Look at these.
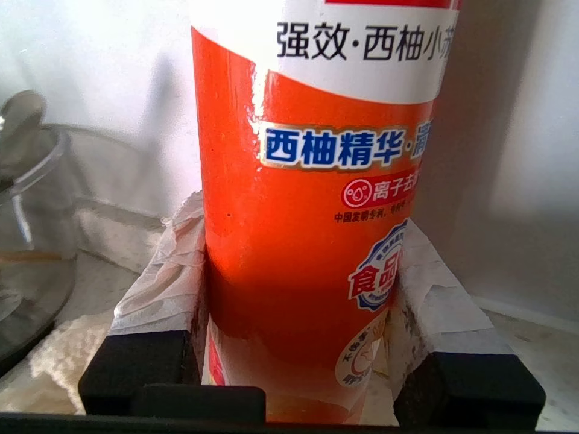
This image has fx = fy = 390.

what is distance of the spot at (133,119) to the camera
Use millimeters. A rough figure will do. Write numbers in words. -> One hundred ninety-five millimetres.
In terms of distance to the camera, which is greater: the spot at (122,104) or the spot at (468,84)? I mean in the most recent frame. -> The spot at (122,104).
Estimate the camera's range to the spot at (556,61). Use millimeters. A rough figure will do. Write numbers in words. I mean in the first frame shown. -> One hundred one millimetres.
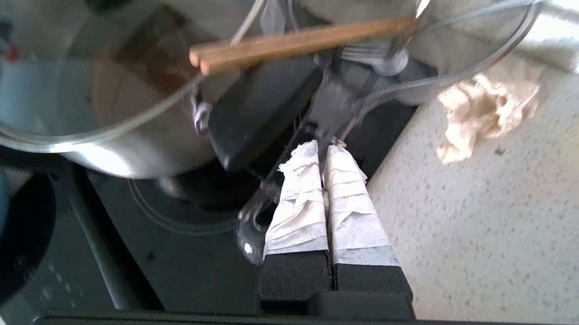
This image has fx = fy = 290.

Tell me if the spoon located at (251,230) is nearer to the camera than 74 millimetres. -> No.
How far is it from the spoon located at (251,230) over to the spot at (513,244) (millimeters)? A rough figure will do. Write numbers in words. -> Two hundred twelve millimetres.
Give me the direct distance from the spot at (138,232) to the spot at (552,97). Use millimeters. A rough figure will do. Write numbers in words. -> Four hundred two millimetres.
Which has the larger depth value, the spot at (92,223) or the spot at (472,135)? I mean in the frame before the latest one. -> The spot at (92,223).
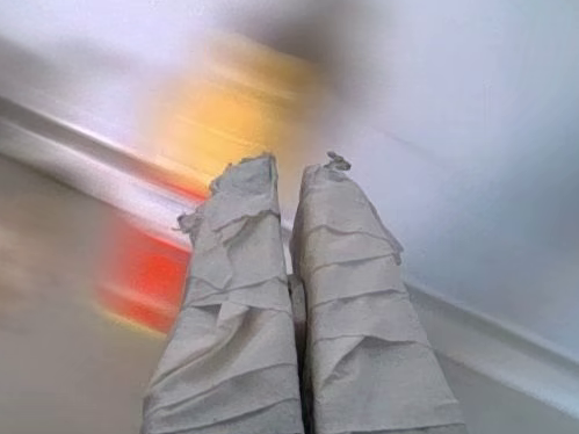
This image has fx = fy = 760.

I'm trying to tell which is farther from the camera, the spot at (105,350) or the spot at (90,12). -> The spot at (105,350).
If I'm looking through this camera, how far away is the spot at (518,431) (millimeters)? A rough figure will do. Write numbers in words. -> Five hundred twelve millimetres.
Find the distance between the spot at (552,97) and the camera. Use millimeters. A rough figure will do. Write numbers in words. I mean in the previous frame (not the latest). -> Two hundred fifty-eight millimetres.
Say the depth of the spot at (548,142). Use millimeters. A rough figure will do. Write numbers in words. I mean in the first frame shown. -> One hundred nine millimetres.
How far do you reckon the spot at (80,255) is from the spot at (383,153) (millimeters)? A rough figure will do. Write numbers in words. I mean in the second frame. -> Three hundred eight millimetres.
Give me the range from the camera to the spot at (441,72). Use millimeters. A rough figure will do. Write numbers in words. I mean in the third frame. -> Three hundred forty-six millimetres.
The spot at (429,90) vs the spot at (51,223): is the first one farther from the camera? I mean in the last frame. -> No.
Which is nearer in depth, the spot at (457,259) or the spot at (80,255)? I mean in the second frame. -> The spot at (457,259).
